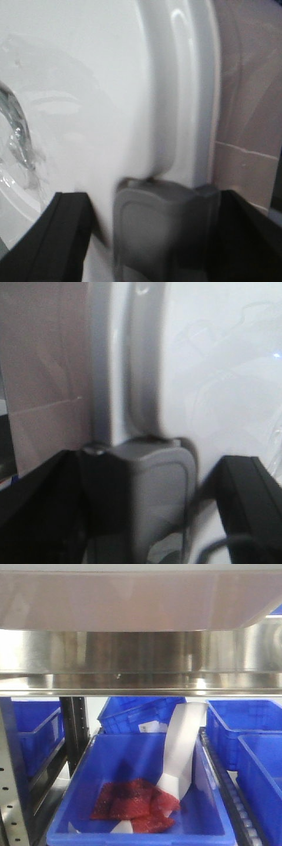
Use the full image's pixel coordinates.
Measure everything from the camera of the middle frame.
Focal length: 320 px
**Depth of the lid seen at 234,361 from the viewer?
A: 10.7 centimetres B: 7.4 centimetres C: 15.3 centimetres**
A

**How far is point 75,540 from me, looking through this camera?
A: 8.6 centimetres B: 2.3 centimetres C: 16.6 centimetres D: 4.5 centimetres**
A

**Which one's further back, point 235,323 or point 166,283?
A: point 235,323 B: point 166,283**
A

